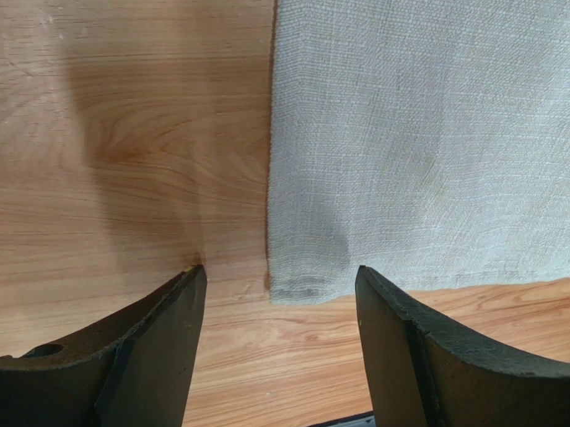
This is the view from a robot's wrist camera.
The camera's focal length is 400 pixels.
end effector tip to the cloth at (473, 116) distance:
9.2 cm
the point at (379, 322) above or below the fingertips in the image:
below
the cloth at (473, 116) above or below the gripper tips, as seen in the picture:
above
